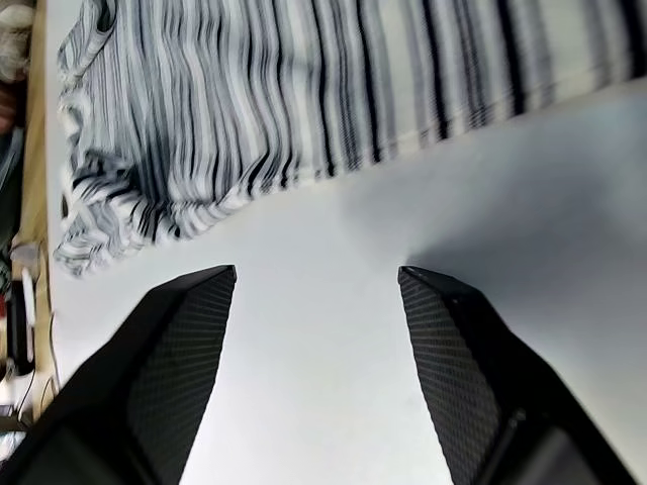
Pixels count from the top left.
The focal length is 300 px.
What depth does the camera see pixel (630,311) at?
Approx. 8 cm
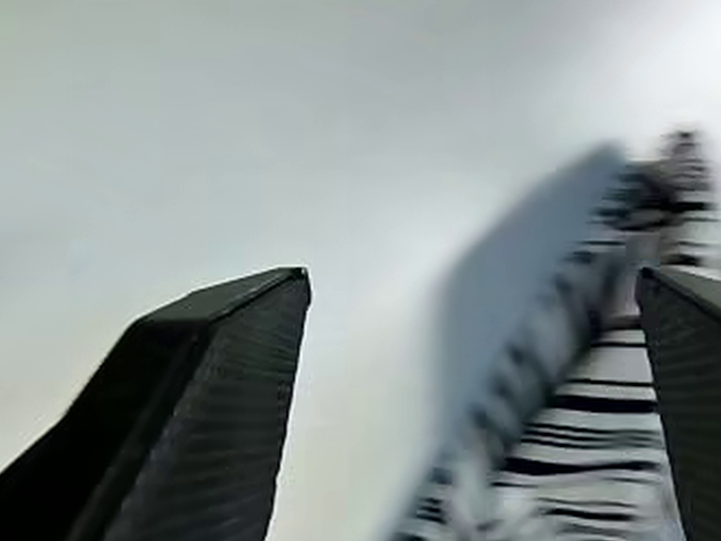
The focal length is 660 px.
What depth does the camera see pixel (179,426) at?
Approx. 7 cm
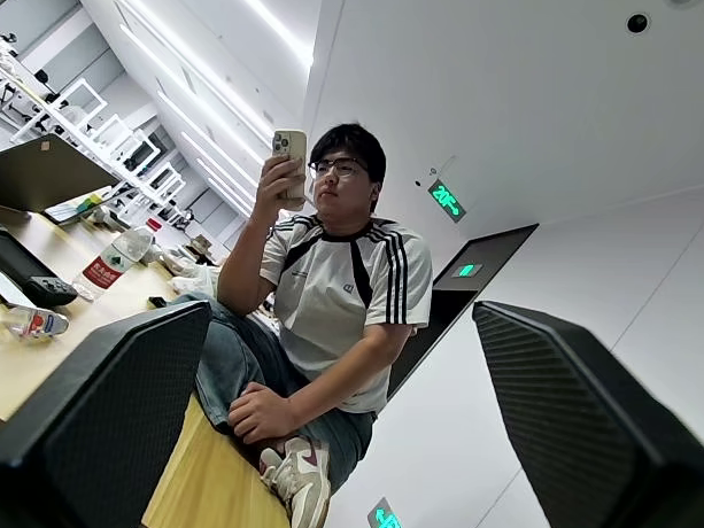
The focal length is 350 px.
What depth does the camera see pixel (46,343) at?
Approx. 49 cm
